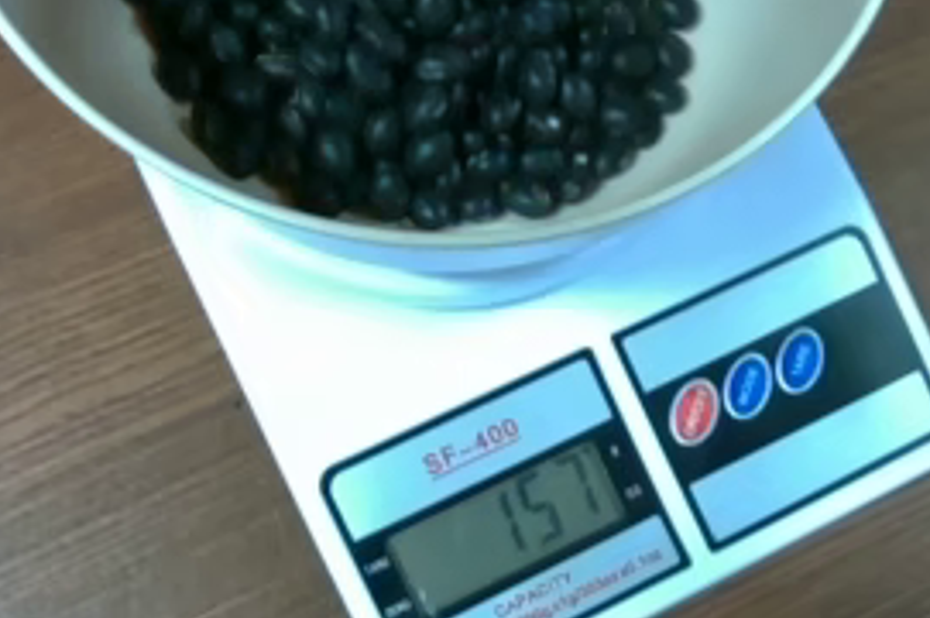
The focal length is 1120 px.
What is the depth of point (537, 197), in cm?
23.6
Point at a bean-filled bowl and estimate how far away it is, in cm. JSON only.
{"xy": [437, 32], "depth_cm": 23.3}
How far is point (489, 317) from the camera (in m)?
0.255
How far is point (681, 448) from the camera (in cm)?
26.2
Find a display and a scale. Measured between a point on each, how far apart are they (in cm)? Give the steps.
Display: at (526, 520), depth ~ 25.4 cm
Scale: at (557, 451), depth ~ 25.7 cm
Gap in the image plane ~ 1.7 cm
Depth gap = 25.7 - 25.4 = 0.3 cm
Distance = sqrt(gap in the image plane**2 + depth gap**2) = sqrt(1.7**2 + 0.3**2) = 1.7 cm
